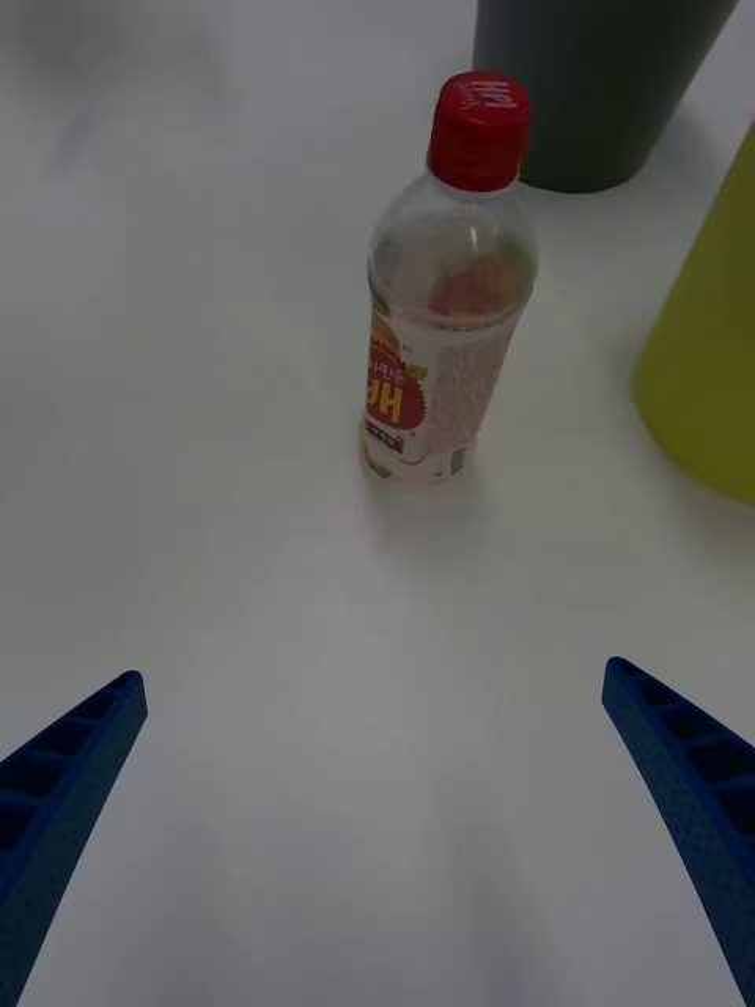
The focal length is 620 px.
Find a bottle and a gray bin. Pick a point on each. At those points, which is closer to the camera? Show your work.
Bottle: pixel (442, 348), depth ~ 24.7 cm
Gray bin: pixel (598, 79), depth ~ 41.3 cm
Compare the depths: 24.7 < 41.3
Answer: bottle
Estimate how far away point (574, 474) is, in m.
0.37
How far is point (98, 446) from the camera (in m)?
0.35
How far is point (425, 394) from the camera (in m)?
0.27
